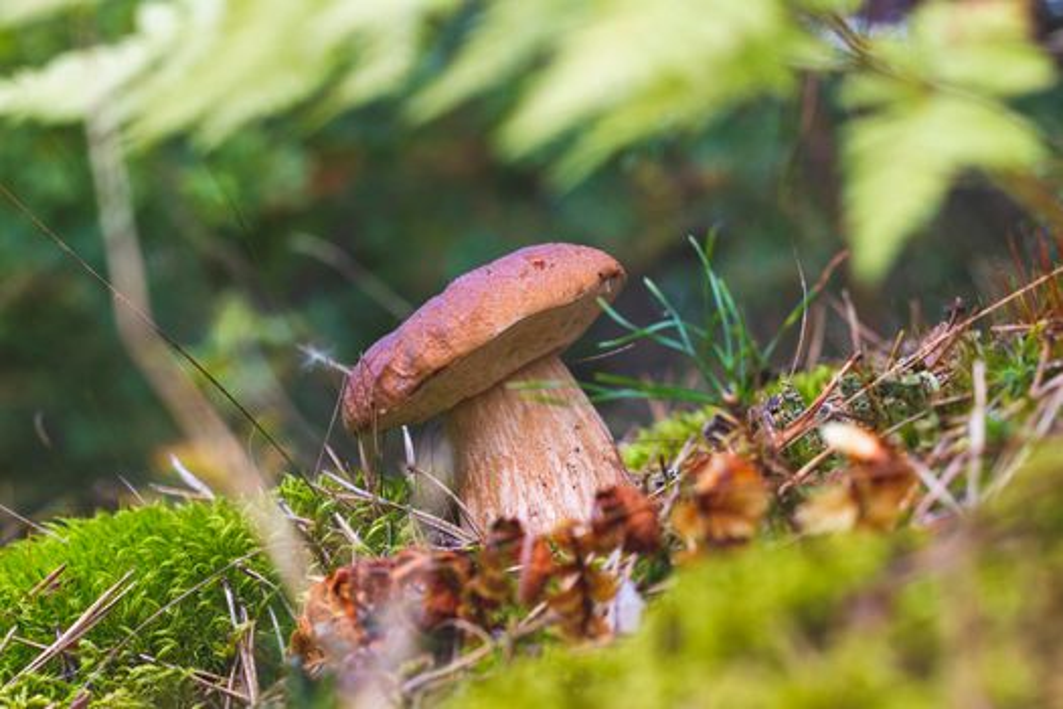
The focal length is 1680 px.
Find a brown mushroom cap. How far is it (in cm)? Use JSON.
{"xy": [480, 333], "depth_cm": 52.9}
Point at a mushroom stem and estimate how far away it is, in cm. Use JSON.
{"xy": [531, 450], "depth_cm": 57.0}
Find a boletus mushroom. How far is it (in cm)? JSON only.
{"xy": [484, 373], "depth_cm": 56.3}
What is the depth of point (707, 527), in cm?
40.9
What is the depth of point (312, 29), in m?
0.406
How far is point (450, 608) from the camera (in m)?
0.438
